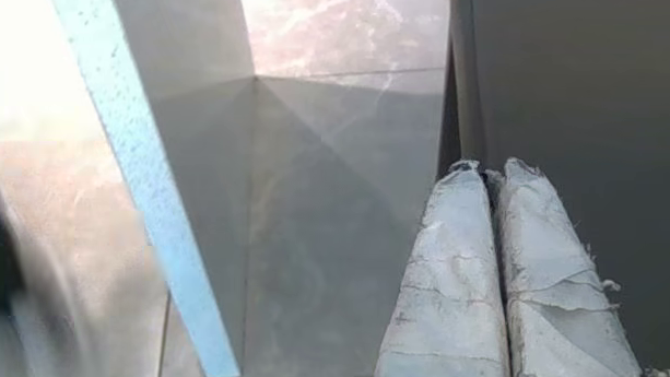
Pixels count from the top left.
distance from camera to the point at (133, 369)? Tell me briefly.
The depth is 0.908 m.
Checking: how far is the point at (568, 317) from my camera right now? Tell me briefly.
About 0.095 m from the camera.
please estimate depth for the point at (18, 173)
Tell me briefly.
About 1.180 m.
